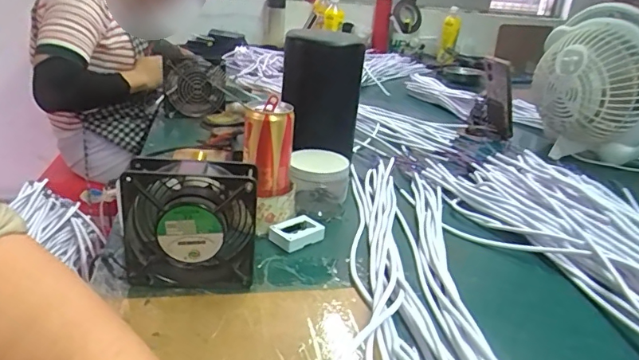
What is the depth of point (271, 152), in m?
0.546
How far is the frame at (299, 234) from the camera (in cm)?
57.0
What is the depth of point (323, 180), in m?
0.615
